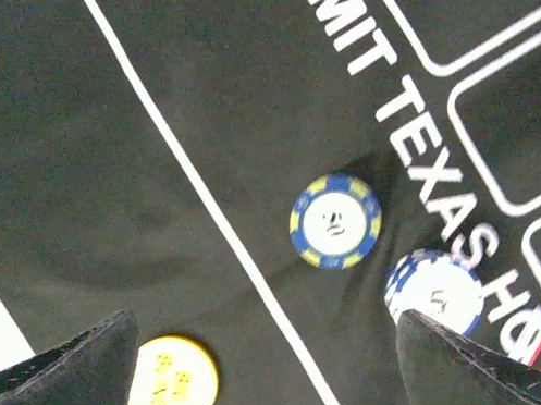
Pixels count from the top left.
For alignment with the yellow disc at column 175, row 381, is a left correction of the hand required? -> Yes.
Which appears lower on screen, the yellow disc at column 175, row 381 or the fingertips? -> The yellow disc at column 175, row 381.
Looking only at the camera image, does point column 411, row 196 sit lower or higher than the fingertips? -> Higher.
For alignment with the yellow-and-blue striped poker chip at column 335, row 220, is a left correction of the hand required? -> No.
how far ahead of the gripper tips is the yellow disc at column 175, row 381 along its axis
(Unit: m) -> ~0.029 metres.
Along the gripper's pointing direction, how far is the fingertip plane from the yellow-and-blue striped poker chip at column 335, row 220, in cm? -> ~6.7 centimetres.
